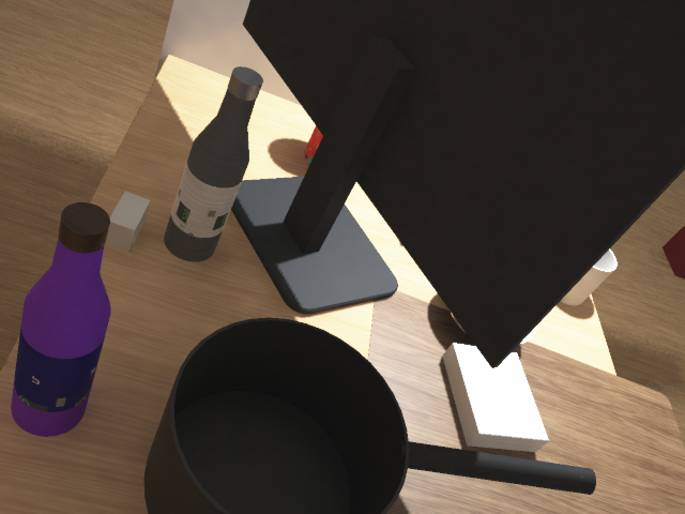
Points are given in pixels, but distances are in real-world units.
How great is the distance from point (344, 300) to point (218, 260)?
0.507ft

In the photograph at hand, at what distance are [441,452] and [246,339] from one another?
19.5cm

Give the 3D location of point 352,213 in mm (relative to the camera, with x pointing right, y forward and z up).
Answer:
(14, 941, 61)

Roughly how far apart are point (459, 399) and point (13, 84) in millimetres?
1563

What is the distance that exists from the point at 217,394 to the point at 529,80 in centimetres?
40.6

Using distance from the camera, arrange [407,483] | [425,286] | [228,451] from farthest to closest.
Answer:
1. [425,286]
2. [407,483]
3. [228,451]

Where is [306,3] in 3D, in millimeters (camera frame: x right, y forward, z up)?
(-43, 798, 302)

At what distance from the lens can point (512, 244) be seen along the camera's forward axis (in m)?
0.60

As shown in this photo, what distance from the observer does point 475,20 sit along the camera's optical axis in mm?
605

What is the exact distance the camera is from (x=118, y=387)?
0.62 metres

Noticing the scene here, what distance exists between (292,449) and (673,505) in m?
0.48

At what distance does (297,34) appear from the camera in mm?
821

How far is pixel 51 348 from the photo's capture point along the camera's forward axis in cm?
47.9

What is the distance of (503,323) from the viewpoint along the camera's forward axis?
0.62m

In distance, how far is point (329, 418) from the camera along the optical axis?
0.66m

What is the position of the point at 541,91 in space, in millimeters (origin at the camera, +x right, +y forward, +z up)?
(166, 561, 139)

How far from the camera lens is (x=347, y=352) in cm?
61.1

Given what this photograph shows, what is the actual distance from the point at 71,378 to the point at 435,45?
44.1 centimetres

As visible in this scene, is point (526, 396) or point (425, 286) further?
point (425, 286)

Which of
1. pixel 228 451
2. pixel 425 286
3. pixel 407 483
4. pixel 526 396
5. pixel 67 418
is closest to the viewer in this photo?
pixel 67 418

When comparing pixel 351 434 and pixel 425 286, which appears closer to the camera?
pixel 351 434

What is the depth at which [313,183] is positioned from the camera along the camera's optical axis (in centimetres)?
78.9

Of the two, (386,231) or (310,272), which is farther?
(386,231)
